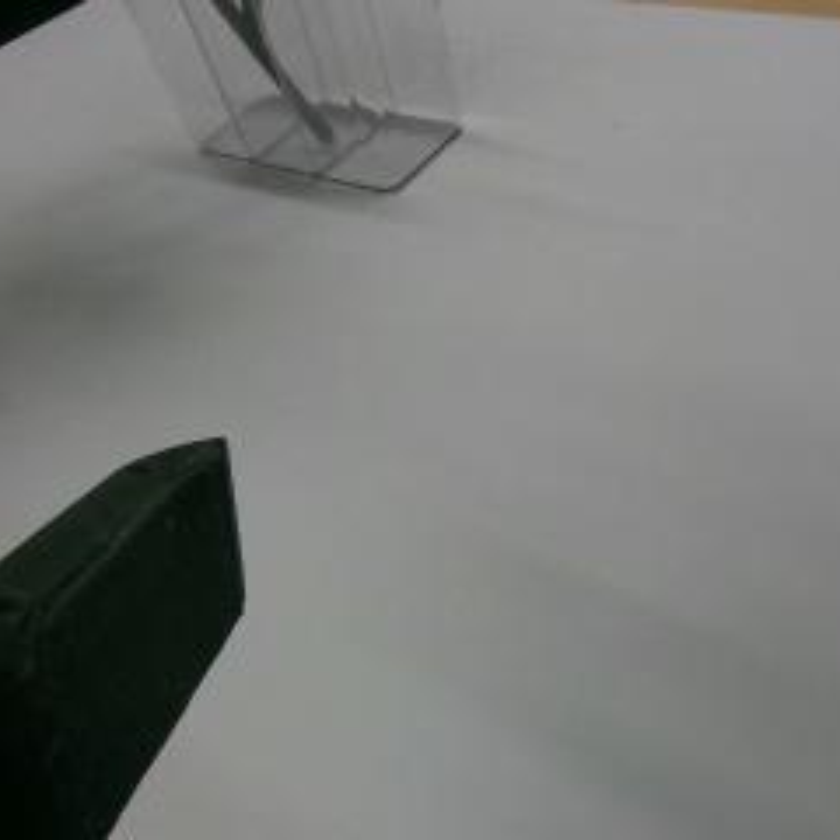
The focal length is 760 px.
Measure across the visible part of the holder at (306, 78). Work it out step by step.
Physical span ≈ 13.1 cm
Edge pixels: (173, 96), (453, 96)
Apparent span = 453 − 173 = 280 px
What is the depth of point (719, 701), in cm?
16.7
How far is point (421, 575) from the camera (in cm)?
19.9
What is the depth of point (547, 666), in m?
0.178
